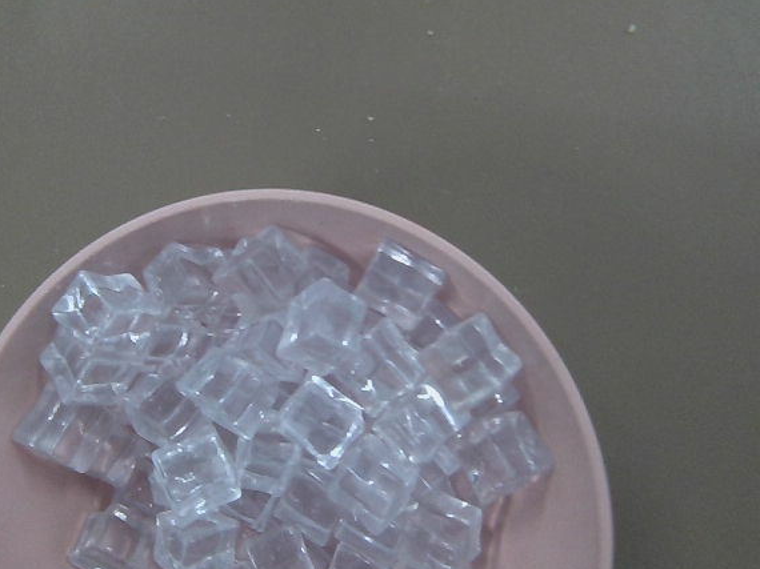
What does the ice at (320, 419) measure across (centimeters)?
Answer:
2.7 cm
